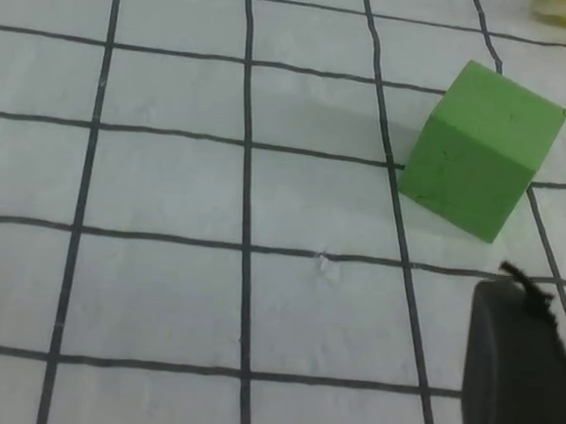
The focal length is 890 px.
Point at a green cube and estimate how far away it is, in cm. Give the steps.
Position in the image: (481, 149)
Opposite edges: (442, 216), (517, 84)
Size in the image = sqrt((517 - 442)^2 + (216 - 84)^2) = 152 px
True size: about 4.8 cm
Depth = focal length * true size / size in the image = 890 * 4.8 / 152 = 28.1 cm
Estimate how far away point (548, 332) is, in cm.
10.1
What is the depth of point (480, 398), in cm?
10.8
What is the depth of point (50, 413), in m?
0.211
